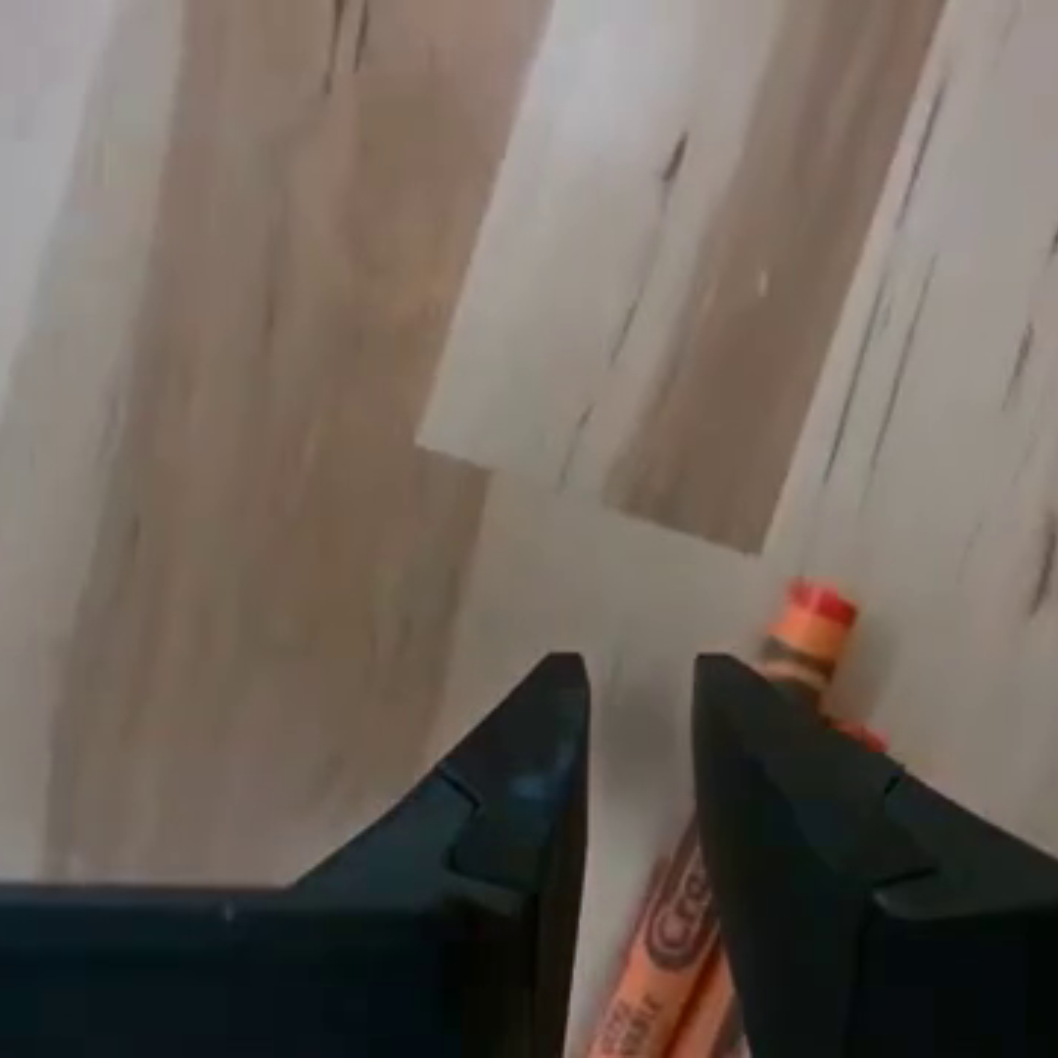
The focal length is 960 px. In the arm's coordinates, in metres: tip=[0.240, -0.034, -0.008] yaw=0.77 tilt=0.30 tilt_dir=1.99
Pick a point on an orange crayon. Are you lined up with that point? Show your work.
Orange crayon: at (792, 633)
Where the gripper would land: (636, 687)
Offset right in the image ≈ 0.019 m
Offset up in the image ≈ 0.007 m
Image right, in the arm's axes = (cos(yaw), sin(yaw)) = (cos(0.77), sin(0.77)) = (0.718, 0.696)
Image up, in the arm's axes = (-sin(yaw), cos(yaw)) = (-0.696, 0.718)
Move = offset right × image right + offset up × image up = 0.019 × (0.718, 0.696) + 0.007 × (-0.696, 0.718) = (0.009, 0.018) m
New position = tip + move = (0.240, -0.034) + (0.009, 0.018) = (0.249, -0.016) m
Length of the move = √(0.009² + 0.018²) = 0.02012 m
Lined up (within 0.02 m)? 0.02012 ≥ 0.02, so no
